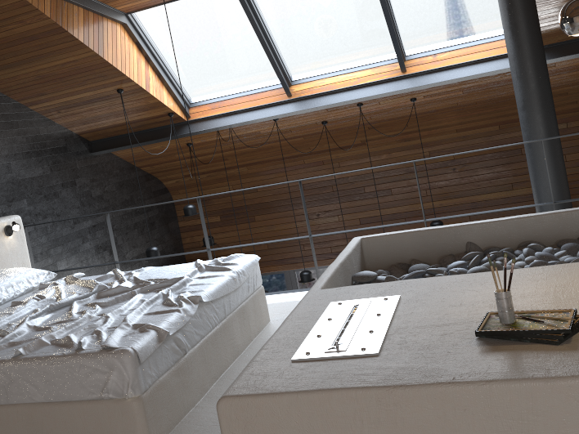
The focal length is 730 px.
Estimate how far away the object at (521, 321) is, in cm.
231.9
